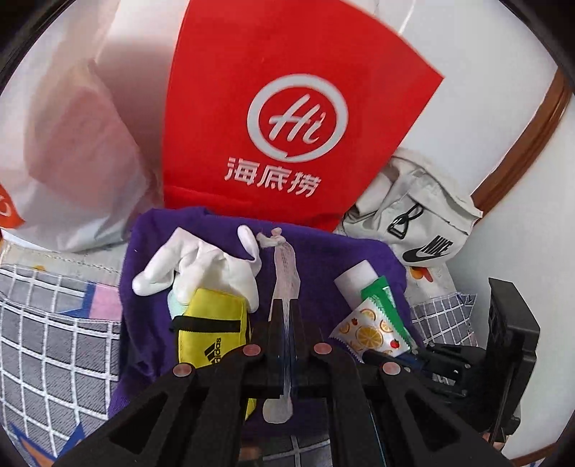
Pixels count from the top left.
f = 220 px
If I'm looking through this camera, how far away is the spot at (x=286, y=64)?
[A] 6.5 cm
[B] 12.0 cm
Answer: B
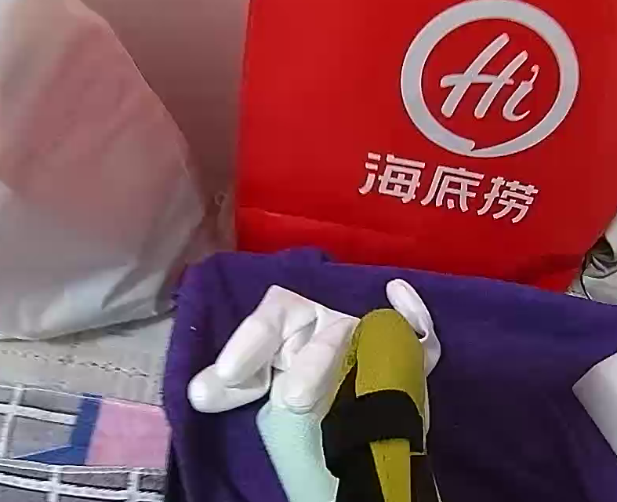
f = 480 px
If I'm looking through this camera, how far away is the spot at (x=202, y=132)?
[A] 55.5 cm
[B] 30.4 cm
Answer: B
